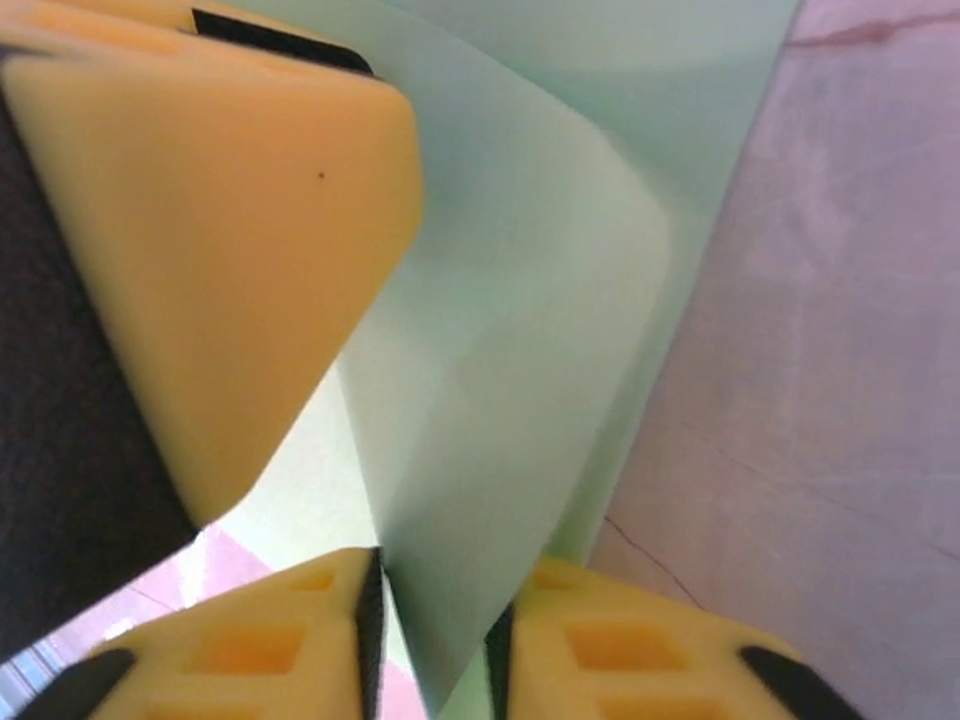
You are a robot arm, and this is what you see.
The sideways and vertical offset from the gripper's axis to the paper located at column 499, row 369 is 9 millimeters to the right and 30 millimeters up.
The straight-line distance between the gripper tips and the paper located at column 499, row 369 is 32 millimeters.
